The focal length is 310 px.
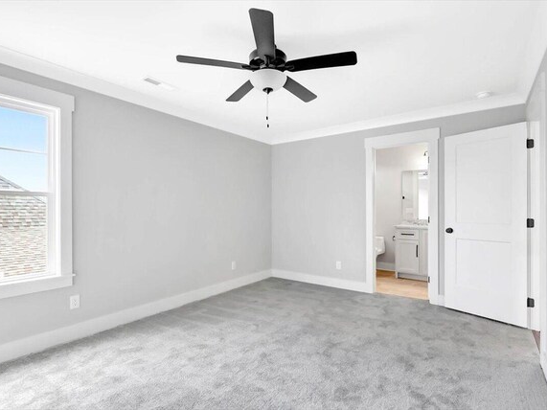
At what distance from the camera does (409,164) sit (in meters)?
6.06

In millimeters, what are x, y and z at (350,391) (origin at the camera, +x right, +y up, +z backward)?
(511, -1240, -2067)

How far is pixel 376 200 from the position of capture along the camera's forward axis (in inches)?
254

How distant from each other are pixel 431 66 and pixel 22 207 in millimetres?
3734

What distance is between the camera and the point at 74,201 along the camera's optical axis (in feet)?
9.61

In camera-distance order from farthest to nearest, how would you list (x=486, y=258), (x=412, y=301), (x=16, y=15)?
(x=412, y=301) > (x=486, y=258) > (x=16, y=15)

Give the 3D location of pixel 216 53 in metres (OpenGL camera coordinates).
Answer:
(-0.46, 1.24, -2.55)

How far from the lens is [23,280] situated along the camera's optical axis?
2.62 metres

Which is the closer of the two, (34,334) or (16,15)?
(16,15)

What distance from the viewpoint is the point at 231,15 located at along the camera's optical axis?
204cm

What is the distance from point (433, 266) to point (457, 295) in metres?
0.42

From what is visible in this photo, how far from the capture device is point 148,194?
357 cm

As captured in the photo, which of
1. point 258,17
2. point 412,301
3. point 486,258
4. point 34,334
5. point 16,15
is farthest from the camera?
point 412,301

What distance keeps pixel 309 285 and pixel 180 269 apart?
2.01 metres

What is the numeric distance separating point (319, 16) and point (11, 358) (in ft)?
11.4

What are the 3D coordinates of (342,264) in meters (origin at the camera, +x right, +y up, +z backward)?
(1.05, -0.91, -4.72)

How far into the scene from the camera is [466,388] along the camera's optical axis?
6.80 ft

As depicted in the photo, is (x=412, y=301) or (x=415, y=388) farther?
(x=412, y=301)

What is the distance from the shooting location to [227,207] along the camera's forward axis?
15.2 feet

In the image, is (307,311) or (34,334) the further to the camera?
(307,311)

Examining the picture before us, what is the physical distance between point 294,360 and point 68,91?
3103mm

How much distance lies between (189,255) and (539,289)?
3.69 metres

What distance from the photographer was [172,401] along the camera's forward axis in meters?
1.98
